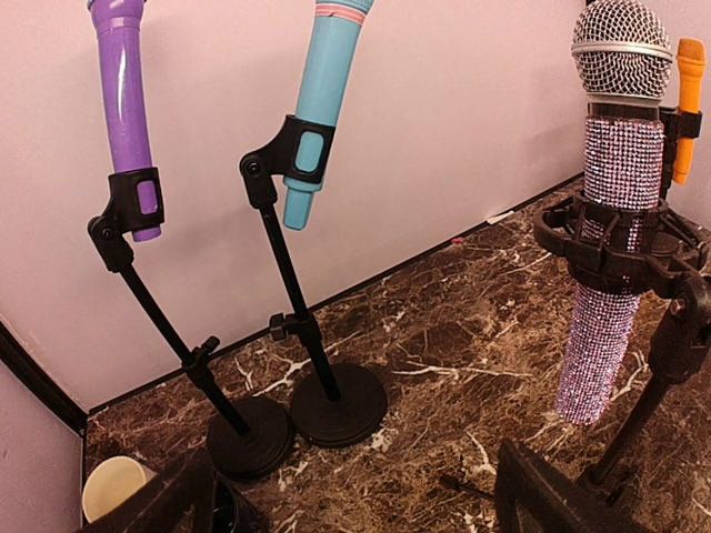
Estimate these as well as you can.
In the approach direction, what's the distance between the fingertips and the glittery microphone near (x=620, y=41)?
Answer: 0.078 meters or so.
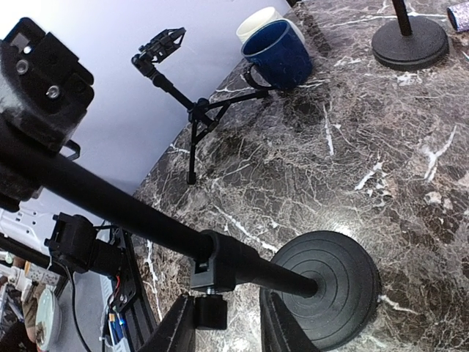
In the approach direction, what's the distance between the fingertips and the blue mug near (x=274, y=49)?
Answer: 0.296 meters or so.
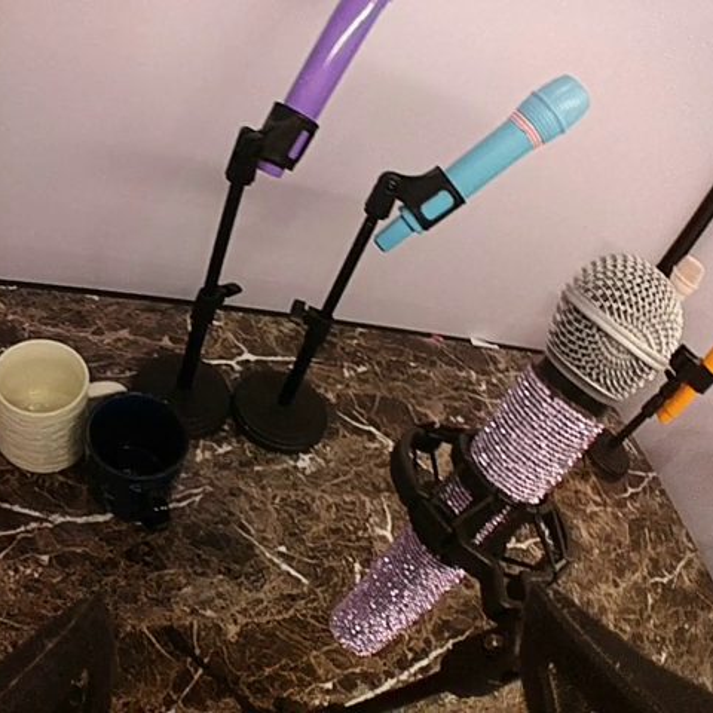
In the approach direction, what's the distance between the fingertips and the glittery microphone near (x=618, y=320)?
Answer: 0.082 meters or so.
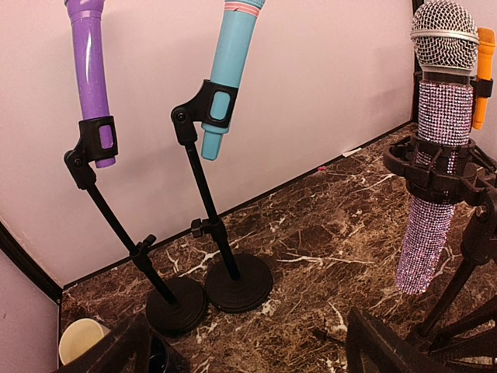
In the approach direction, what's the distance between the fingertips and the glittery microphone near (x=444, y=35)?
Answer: 0.075 meters or so.
